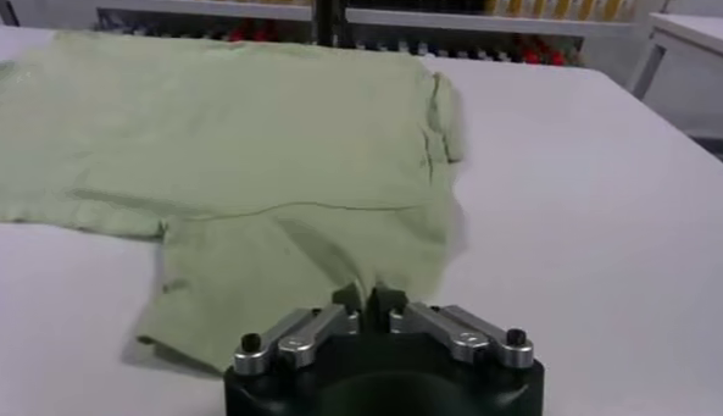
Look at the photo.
(1) How far is the shirt near <246, 165> from the spot at <557, 190>? In cm, please.
Solution: 27.1
(2) Distance of the shirt near <246, 165> from the lens? In cm, please.
Solution: 35.1
(3) is the spot at <55, 340> more distant from the lens than the spot at <243, 55>
Solution: Nope.
(4) Is it the case that the spot at <73, 340> is closer to the camera than the spot at <606, 53>?
Solution: Yep.
(5) What distance is the spot at <139, 386> from the camera at? In cm, please.
Solution: 19.5
(6) Does the spot at <557, 190> fall at a range of less than 50 centimetres from the camera?
Solution: Yep.
(7) Based on this photo, what's the distance between the spot at <606, 53> and the spot at <139, 386>? In cm, please.
Solution: 171.1
(8) What depth would a depth sensor at the camera report for the spot at <307, 105>? In cm, please.
Solution: 45.1
